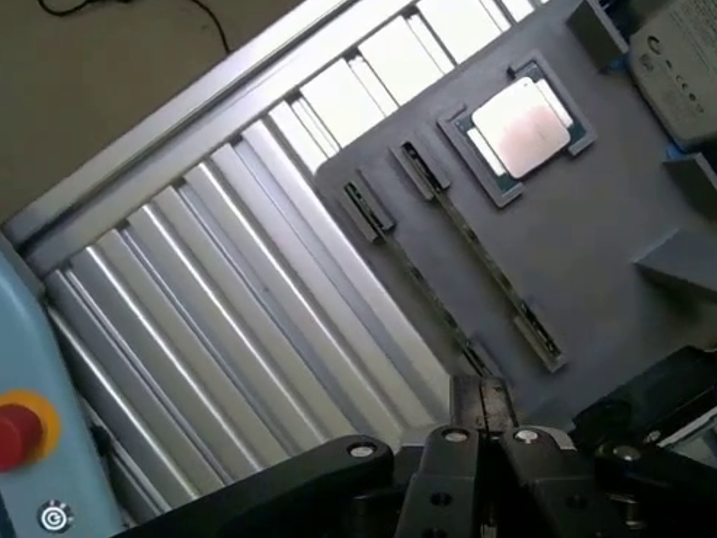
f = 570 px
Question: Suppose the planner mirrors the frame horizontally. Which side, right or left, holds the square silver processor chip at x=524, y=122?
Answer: Left.

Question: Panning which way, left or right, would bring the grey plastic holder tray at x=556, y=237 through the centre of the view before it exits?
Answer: Right.

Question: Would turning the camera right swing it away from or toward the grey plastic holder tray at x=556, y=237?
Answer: Toward.

